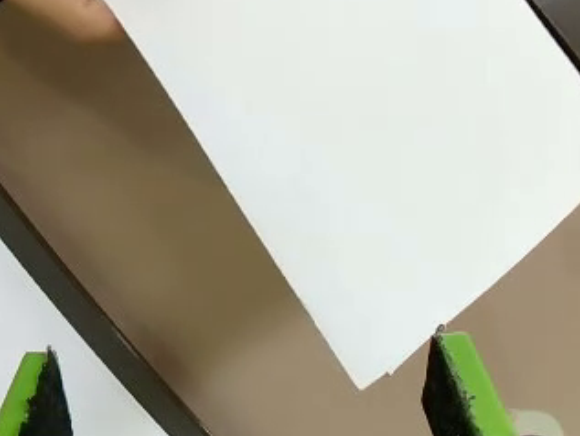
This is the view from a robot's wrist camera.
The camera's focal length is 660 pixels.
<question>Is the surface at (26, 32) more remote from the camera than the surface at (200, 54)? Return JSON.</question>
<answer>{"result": true}</answer>
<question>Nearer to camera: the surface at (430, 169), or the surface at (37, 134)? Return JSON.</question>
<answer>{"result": "surface at (430, 169)"}</answer>
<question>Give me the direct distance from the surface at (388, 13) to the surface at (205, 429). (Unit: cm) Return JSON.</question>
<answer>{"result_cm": 25}</answer>
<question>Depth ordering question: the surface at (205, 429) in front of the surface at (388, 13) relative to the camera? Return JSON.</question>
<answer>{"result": false}</answer>
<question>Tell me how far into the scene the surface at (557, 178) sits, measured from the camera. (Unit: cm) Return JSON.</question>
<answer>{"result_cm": 33}</answer>
